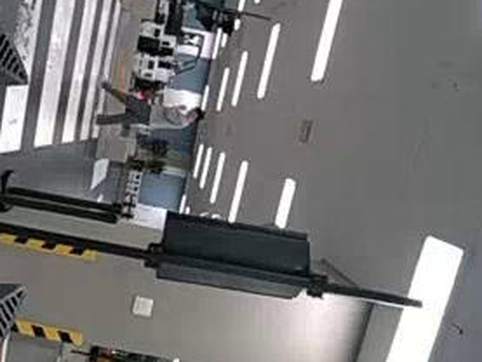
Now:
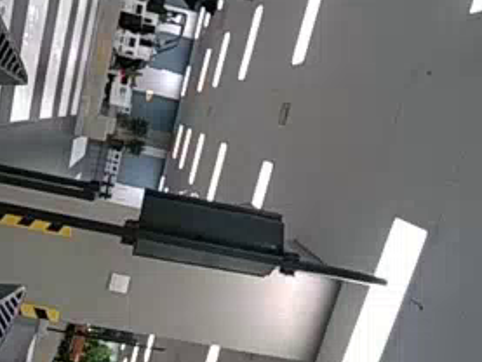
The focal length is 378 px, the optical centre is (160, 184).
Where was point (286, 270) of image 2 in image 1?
[313, 292]
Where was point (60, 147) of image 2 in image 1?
[81, 169]
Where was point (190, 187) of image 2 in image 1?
[212, 207]
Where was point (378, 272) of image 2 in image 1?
[412, 293]
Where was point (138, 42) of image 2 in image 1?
[156, 65]
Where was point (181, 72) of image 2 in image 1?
[200, 92]
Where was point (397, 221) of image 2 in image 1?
[430, 240]
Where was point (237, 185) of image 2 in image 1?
[259, 205]
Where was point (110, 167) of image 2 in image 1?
[131, 188]
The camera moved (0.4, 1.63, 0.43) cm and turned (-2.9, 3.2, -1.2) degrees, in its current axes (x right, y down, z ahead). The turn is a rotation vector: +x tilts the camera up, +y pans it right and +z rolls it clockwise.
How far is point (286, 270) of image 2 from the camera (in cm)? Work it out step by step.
In image 1: (313, 292)
Lens distortion: small
With the camera's turn undone = (313, 292) rotated by (2.9, -3.2, 1.2) degrees = (285, 272)
Disparity in y = 272 - 270 = 2 px, too small to triangulate
Depth by eye ≈ 175.8 cm
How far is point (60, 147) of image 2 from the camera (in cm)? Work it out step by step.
In image 1: (81, 169)
Lens distortion: small
With the camera's turn undone = (81, 169) rotated by (2.9, -3.2, 1.2) degrees = (59, 148)
Disparity in x = 59 - 60 = -1 px, too small to triangulate
Depth by eye ≈ 496.2 cm
